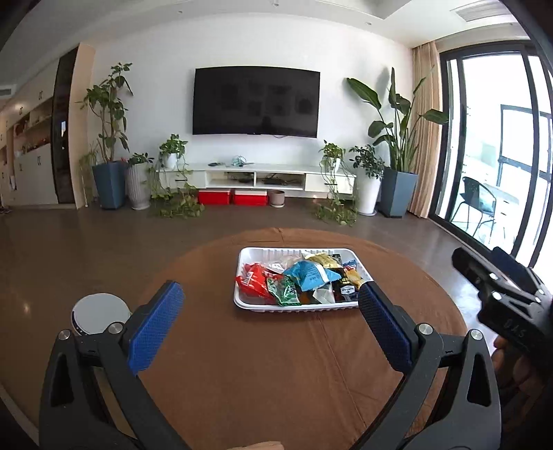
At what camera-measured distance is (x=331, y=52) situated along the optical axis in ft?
5.996

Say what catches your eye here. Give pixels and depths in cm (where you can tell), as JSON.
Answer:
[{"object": "round desk", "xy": [277, 363], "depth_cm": 24.7}, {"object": "green packet", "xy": [285, 292], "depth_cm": 34.2}, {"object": "white tray", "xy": [242, 301], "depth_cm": 33.0}, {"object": "blue packet", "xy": [309, 273], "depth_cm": 36.1}, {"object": "dark television", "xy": [256, 102], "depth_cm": 197.3}, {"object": "gold packet", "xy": [320, 258]}]

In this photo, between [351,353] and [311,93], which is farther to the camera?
[311,93]

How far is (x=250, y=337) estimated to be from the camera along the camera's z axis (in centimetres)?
29.0

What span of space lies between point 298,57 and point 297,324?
2.539m

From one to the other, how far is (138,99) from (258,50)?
148.4cm

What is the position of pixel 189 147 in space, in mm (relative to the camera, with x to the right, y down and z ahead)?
(-871, -831, 2124)

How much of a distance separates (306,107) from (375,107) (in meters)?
0.902

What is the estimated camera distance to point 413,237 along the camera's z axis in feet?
5.921

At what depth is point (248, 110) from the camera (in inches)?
78.83

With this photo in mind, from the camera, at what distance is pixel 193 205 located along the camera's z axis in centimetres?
207.1

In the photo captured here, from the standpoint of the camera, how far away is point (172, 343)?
0.259 meters

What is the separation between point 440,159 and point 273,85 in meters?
2.270

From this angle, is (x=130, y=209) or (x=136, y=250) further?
(x=130, y=209)

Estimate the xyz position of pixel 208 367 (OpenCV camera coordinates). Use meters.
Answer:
(-0.081, 0.194, 0.231)

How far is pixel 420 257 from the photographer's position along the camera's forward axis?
146.8cm

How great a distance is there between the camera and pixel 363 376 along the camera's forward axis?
21.8 centimetres

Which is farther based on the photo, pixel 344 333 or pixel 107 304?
pixel 107 304
